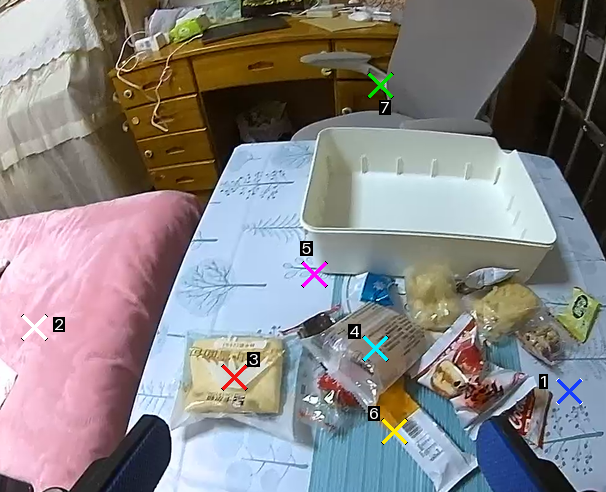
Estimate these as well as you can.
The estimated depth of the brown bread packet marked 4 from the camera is 14.9 inches.
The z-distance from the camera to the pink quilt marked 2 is 27.8 inches.
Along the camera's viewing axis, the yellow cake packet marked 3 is 16.7 inches out.
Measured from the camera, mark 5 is 21.4 inches away.
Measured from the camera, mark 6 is 14.4 inches away.
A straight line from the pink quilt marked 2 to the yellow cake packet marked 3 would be 24.1 inches long.
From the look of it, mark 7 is 46.8 inches from the camera.
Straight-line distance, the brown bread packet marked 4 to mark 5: 7.4 inches.
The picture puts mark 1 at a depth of 14.6 inches.
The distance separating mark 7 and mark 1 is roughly 43.2 inches.
